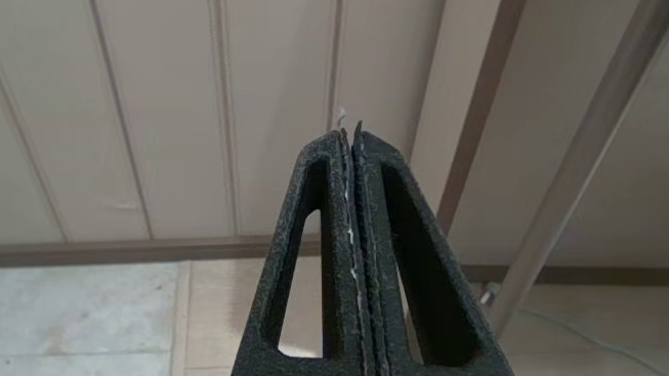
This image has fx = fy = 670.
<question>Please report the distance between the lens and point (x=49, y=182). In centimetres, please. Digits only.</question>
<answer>88.0</answer>
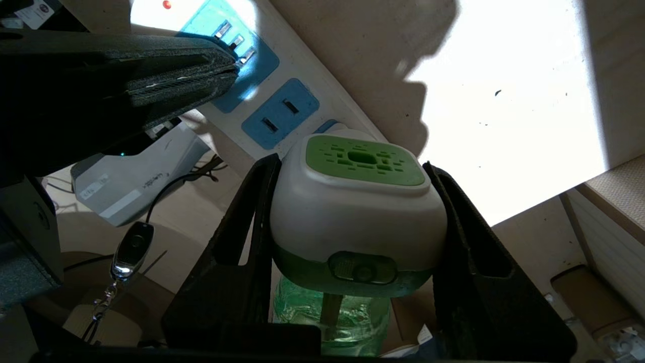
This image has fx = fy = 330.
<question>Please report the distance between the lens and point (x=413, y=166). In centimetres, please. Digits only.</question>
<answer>9.8</answer>
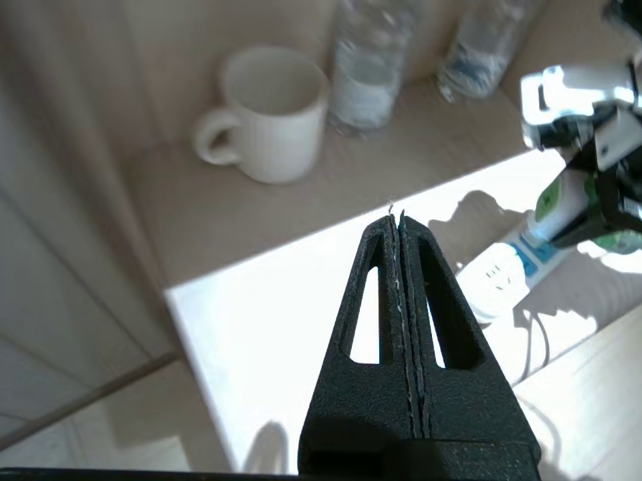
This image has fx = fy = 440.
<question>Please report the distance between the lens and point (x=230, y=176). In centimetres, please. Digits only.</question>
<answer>46.1</answer>
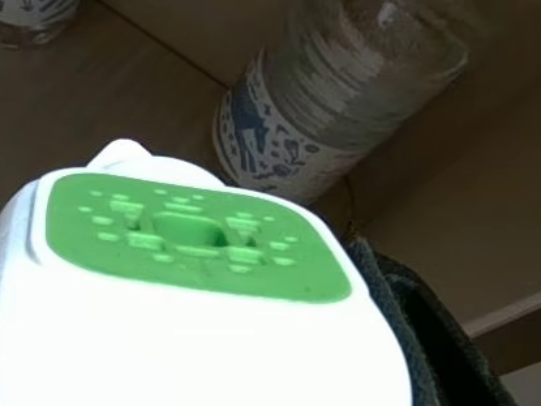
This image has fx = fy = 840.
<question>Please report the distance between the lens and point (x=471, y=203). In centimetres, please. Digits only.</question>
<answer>36.6</answer>
